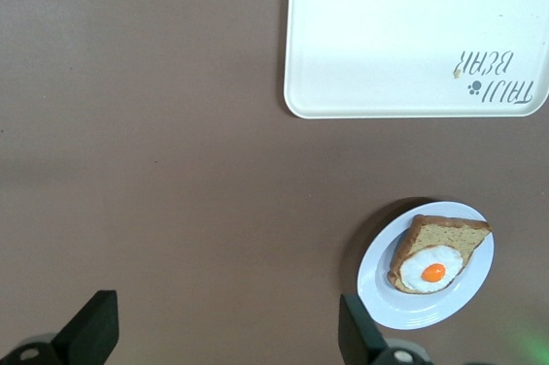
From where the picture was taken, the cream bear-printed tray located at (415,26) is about 0.458 m away.
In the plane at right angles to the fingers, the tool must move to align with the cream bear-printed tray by 0.209 m right and 0.214 m up.
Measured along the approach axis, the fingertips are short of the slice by 0.349 m.
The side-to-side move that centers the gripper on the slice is 0.256 m right.
